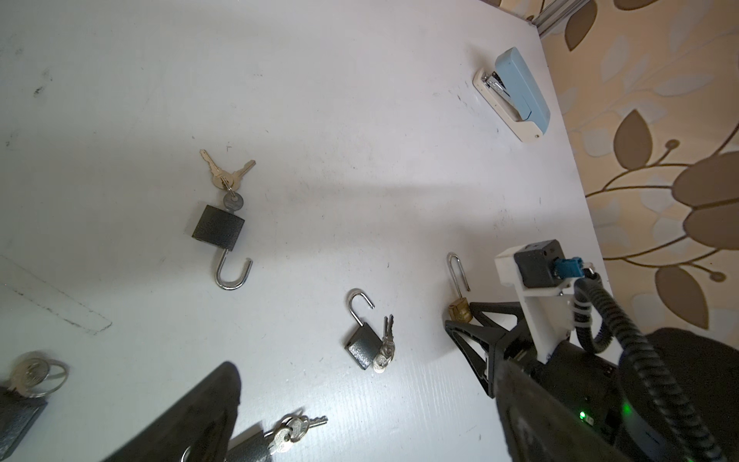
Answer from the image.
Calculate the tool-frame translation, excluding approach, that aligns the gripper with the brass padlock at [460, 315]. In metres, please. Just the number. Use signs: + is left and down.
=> -0.116, 0.142
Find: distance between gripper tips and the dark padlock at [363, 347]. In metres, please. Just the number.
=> 0.172
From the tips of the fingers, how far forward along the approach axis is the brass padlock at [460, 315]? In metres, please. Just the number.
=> 0.178
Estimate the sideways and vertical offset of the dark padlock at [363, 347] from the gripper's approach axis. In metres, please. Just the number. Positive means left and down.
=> 0.004, 0.123
